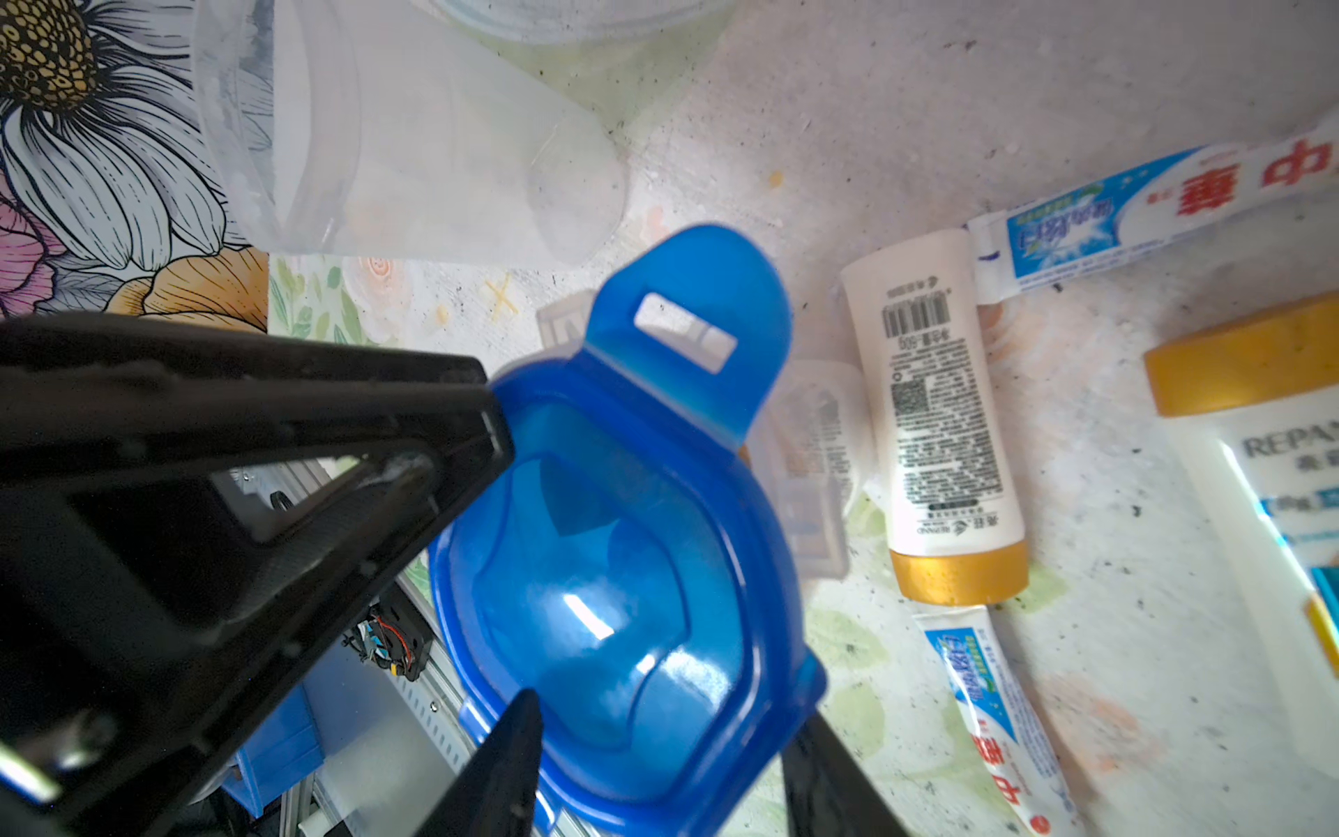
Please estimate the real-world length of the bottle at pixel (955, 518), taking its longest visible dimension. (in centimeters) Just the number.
12
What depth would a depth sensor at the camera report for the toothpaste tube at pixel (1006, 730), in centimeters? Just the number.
17
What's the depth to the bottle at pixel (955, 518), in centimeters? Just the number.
16
